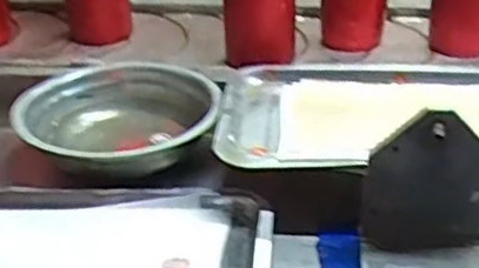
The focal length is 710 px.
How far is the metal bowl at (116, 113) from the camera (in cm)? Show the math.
Opposite edges: (9, 120), (217, 120)
Actual size ≈ 21.1 cm
Size in the image = 217 - 9 = 208 px
Distance = focal length × actual size / size in the image = 710 × 21.1 / 208 = 72.0 cm
